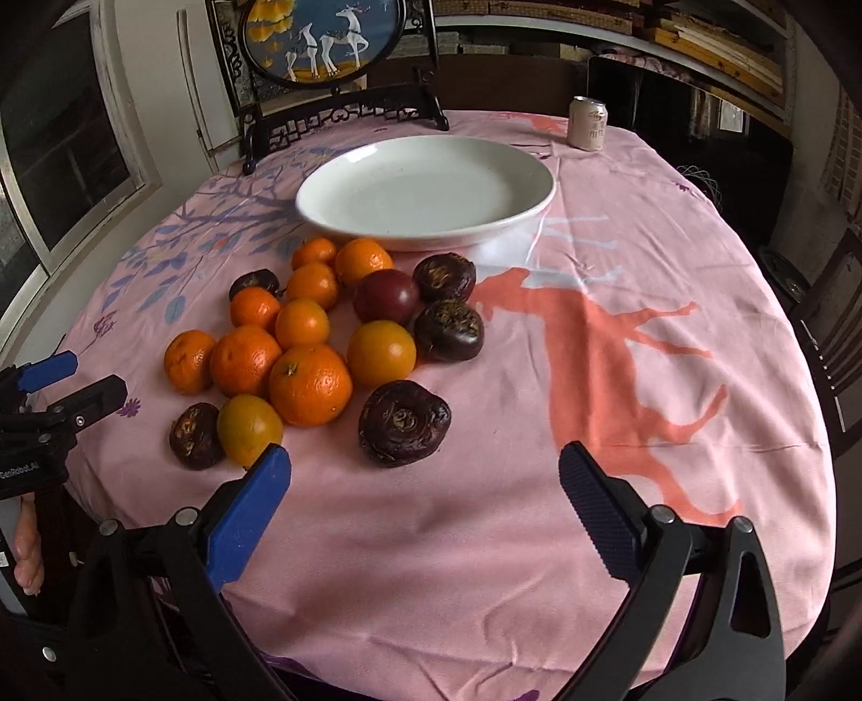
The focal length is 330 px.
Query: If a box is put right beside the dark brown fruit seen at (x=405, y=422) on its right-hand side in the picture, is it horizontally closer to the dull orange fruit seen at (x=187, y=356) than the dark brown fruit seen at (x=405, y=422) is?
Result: No
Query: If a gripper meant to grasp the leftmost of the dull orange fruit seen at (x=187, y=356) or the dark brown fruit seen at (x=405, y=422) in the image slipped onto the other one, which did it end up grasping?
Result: The dark brown fruit
